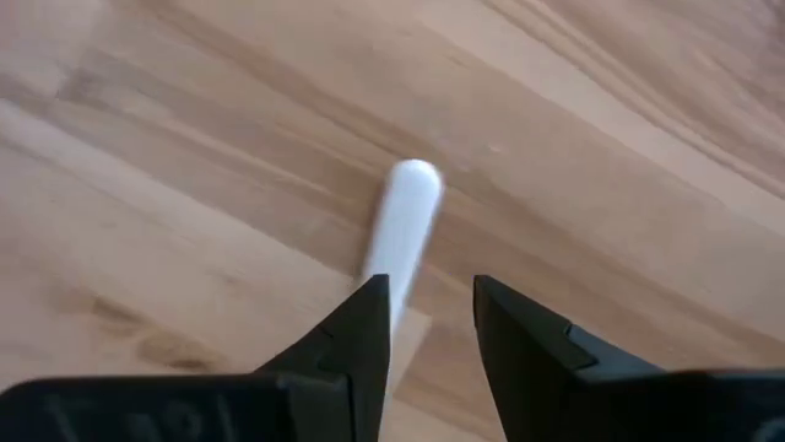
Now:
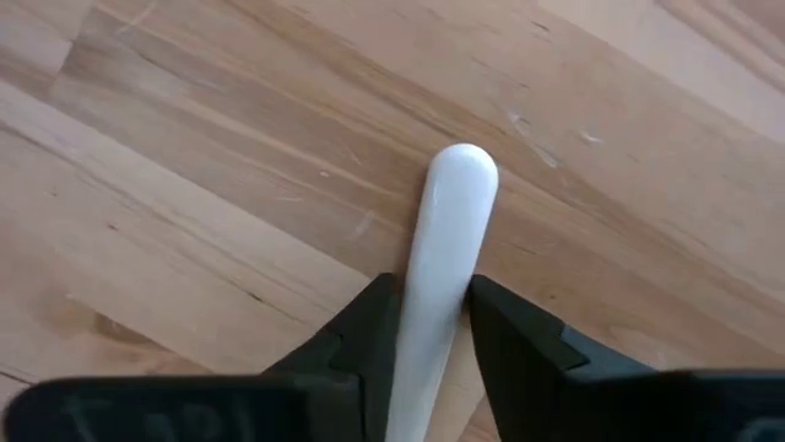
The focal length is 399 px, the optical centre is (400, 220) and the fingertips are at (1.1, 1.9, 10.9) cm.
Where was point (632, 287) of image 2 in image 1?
[532, 265]
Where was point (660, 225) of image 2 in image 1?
[552, 217]
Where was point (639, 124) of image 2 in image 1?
[533, 139]
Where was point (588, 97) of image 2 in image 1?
[493, 119]
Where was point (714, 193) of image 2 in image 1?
[594, 192]
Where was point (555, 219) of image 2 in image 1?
[468, 213]
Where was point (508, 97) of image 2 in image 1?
[432, 119]
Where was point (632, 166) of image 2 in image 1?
[528, 171]
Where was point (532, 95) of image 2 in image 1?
[451, 116]
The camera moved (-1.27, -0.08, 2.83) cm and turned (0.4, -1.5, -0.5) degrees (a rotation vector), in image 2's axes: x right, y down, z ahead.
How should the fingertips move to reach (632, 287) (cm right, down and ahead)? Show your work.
Same point in image 1: (532, 265)
Lens distortion: small
Without the rotation = (532, 265) rotated by (-0.4, 1.5, 0.5) degrees = (543, 269)
Disparity in x = 543 - 632 = -89 px
Pixels from centre = 543 - 400 = 143 px
Depth = (focal length * move right - pixels from centre * move ahead) / disparity = (399 * (-1.27) - 143 * 2.83) / (-89) = (-506.73 - 404.69) / (-89) = -911.42 / (-89) = 10.2 cm
Right of the camera = (x - centre x) * depth / focal length = (632 - 400) * 10.2 / 399 = 5.9 cm
Down from the camera = (y - centre y) * depth / focal length = (287 - 220) * 10.2 / 399 = 1.7 cm
From the fingertips = (right, down, depth) - fingertips = (5.9, 1.7, 10.2) - (1.1, 1.9, 10.9) = (4.8, -0.2, -0.7) cm
Between the fingers? maybe
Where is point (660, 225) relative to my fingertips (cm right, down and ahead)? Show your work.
Same point in image 1: (552, 217)
Lens distortion: small
Without the rotation = (552, 217) rotated by (-0.4, 1.5, 0.5) degrees = (564, 221)
Disparity in x = 564 - 660 = -96 px
Pixels from centre = 564 - 400 = 164 px
Depth = (focal length * move right - pixels from centre * move ahead) / disparity = (399 * (-1.27) - 164 * 2.83) / (-96) = (-506.73 - 464.12) / (-96) = -970.85 / (-96) = 10.1 cm
Right of the camera = (x - centre x) * depth / focal length = (660 - 400) * 10.1 / 399 = 6.6 cm
Down from the camera = (y - centre y) * depth / focal length = (225 - 220) * 10.1 / 399 = 0.1 cm
From the fingertips = (right, down, depth) - fingertips = (6.6, 0.1, 10.1) - (1.1, 1.9, 10.9) = (5.5, -1.8, -0.8) cm
Between the fingers? no
